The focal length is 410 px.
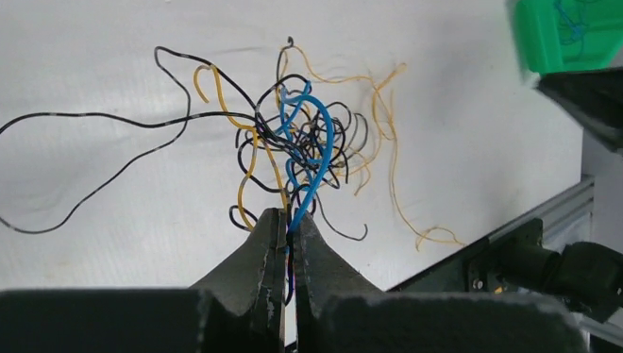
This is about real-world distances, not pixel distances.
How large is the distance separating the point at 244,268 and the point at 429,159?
41.6 centimetres

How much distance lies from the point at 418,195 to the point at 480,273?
7.27 inches

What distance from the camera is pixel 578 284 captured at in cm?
49.5

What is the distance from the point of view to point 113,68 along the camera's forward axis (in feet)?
0.86

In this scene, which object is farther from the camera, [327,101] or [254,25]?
[327,101]

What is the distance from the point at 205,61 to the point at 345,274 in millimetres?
253

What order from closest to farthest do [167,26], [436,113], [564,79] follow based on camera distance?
[167,26] < [564,79] < [436,113]

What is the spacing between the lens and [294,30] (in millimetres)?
342

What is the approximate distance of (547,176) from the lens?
655mm

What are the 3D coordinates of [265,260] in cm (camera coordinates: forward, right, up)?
(9.3, -1.0, -1.9)

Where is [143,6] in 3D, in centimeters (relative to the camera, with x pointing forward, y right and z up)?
(26.8, -11.4, 11.5)

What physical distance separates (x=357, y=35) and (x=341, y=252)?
211 millimetres

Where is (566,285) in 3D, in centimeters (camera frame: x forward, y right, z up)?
(50.3, 30.8, -13.1)

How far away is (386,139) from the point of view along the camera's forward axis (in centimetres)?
42.7

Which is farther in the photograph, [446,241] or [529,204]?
[529,204]

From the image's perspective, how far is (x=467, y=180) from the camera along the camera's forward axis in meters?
0.53

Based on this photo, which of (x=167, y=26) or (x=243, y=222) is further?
(x=243, y=222)

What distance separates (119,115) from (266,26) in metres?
0.14

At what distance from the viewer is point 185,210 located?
1.016 feet

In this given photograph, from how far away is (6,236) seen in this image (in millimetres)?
244

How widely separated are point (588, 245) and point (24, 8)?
0.62m

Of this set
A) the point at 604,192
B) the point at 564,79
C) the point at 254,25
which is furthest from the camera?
the point at 604,192

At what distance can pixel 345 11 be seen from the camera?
370 mm
